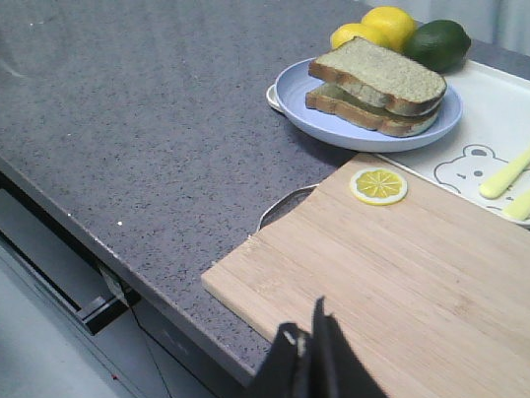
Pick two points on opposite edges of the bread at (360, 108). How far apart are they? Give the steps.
True size ≈ 15.2 cm
Endpoints: (305, 97), (430, 124)
Size in the image = √((430 − 305)² + (124 − 97)²) = 128 px
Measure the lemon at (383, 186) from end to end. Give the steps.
True size ≈ 5.8 cm
Endpoints: (350, 186), (407, 186)
Size in the image = 407 − 350 = 57 px
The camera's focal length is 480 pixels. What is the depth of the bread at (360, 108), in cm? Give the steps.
Distance from the camera = focal length × true size / size in the image = 480 × 15.2 / 128 = 57.0 cm
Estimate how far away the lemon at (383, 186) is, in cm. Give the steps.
Distance from the camera = focal length × true size / size in the image = 480 × 5.8 / 57 = 48.8 cm
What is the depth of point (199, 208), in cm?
50.1
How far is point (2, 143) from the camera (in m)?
0.58
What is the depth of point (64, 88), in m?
0.67
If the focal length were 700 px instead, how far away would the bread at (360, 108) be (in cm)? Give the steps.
Distance from the camera = focal length × true size / size in the image = 700 × 15.2 / 128 = 83.1 cm
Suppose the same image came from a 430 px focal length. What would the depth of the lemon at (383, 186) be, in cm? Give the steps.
Distance from the camera = focal length × true size / size in the image = 430 × 5.8 / 57 = 43.8 cm
